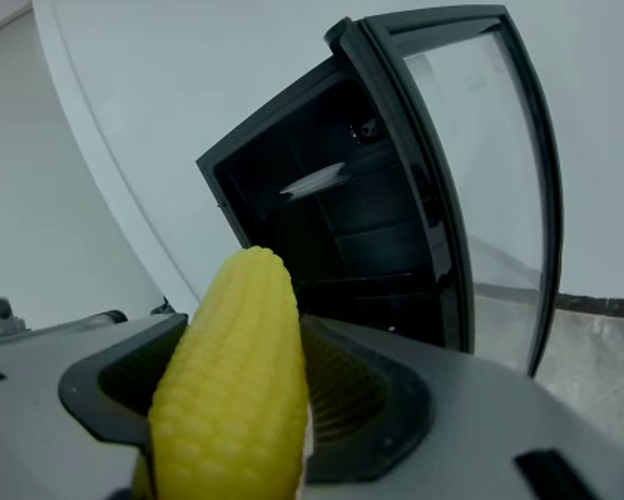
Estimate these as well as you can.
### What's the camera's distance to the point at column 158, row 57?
0.551 m

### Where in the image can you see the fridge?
column 352, row 218

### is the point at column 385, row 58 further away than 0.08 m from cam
yep

